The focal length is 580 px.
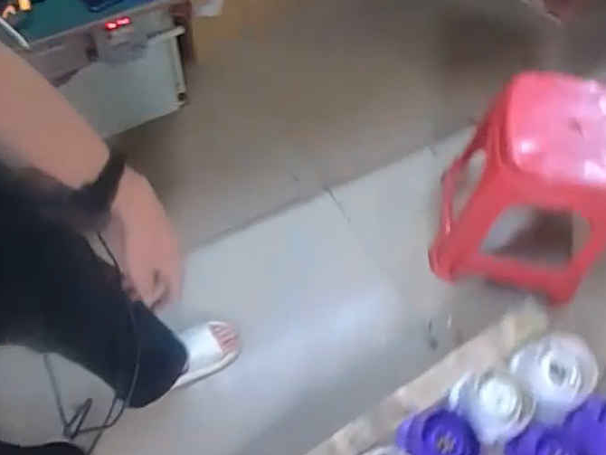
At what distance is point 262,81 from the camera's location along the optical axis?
161.5 centimetres

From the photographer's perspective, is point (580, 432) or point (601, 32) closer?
point (580, 432)

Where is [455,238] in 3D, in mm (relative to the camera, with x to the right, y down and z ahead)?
(344, 22, 1342)

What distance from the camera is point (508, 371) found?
3.917ft

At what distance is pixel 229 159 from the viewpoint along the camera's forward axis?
5.184 feet

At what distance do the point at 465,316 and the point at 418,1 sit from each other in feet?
4.100

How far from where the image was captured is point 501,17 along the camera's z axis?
1.973 metres

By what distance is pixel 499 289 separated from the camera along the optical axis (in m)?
1.403

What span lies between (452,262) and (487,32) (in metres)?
1.014

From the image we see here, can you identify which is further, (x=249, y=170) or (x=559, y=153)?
(x=249, y=170)

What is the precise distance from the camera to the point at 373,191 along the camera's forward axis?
158.4cm

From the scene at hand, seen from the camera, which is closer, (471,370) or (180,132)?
(471,370)

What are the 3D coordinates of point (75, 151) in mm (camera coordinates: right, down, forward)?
(-200, -67, 502)

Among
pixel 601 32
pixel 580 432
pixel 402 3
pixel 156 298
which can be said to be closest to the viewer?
pixel 156 298

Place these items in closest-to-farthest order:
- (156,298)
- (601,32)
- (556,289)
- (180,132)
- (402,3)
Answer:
(156,298) → (556,289) → (180,132) → (601,32) → (402,3)

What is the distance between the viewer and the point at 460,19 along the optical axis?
2044 mm

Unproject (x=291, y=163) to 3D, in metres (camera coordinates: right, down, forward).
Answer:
(-0.032, -0.181, 1.610)

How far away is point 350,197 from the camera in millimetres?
1588

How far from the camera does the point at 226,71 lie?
1601mm

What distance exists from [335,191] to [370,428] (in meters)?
0.648

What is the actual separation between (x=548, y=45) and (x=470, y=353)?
116.3 centimetres

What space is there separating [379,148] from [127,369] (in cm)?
91.5

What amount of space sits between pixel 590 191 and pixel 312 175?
2.339ft
